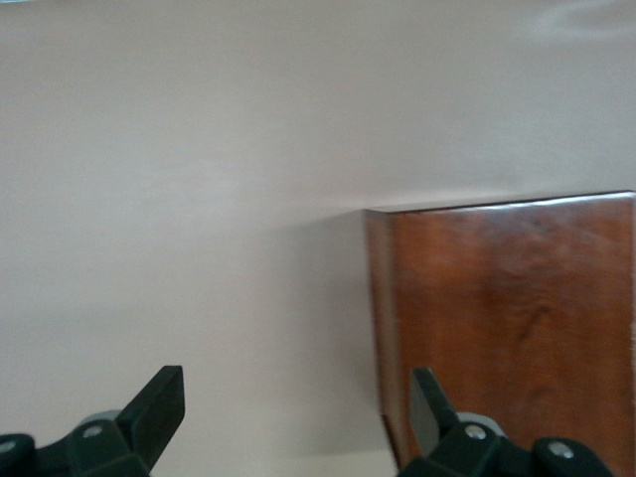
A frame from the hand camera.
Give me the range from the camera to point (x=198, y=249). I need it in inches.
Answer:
Its depth is about 24.1 inches.
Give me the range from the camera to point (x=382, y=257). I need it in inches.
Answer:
Its depth is about 18.1 inches.
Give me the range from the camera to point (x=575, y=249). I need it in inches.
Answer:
Its depth is about 15.7 inches.
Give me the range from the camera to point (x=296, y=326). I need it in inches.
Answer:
Its depth is about 24.6 inches.
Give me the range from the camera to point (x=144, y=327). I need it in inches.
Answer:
Its depth is about 24.6 inches.
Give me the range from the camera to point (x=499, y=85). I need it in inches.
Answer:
Its depth is about 23.3 inches.
